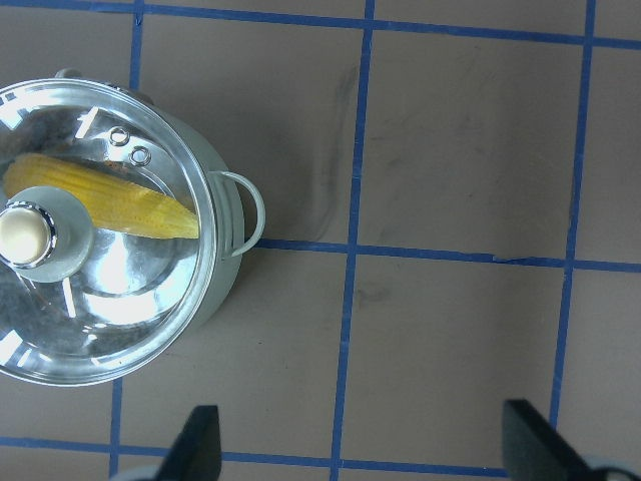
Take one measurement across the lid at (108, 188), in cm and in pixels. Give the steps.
Real size ≈ 23.2 cm
Opposite edges: (108, 85), (108, 379)
Size in the image = 379 − 85 = 294 px
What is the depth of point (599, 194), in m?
0.502
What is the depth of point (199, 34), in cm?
48.9
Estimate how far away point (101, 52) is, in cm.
48.8
